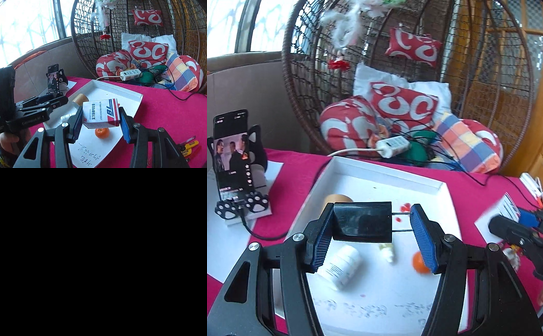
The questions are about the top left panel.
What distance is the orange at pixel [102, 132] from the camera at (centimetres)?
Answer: ~20.2 centimetres.
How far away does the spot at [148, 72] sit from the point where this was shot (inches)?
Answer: ~18.6 inches.
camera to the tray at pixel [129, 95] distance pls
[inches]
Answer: ~12.5 inches.
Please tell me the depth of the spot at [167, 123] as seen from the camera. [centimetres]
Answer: ~20.0 centimetres.
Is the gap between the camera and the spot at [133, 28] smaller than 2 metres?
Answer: Yes.
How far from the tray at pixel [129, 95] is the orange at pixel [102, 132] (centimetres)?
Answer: ~17.7 centimetres.
